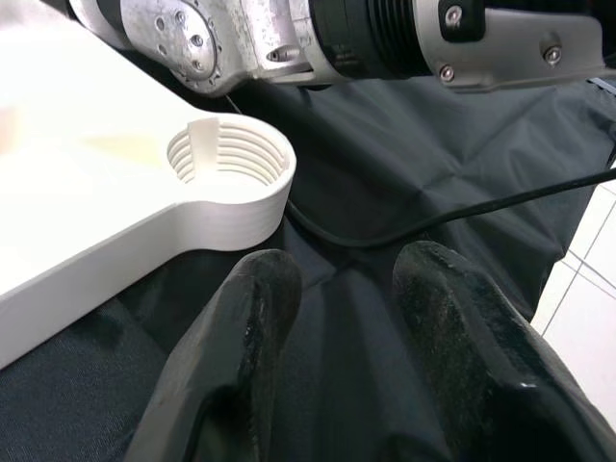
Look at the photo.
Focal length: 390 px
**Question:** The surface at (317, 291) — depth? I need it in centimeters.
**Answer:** 18.1 centimeters

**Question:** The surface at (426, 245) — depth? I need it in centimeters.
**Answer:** 9.4 centimeters

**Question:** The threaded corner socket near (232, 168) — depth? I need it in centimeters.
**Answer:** 18.7 centimeters

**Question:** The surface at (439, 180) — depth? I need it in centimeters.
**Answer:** 25.2 centimeters

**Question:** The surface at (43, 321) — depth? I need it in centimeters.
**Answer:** 13.0 centimeters

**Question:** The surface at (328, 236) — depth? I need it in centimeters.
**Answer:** 20.1 centimeters

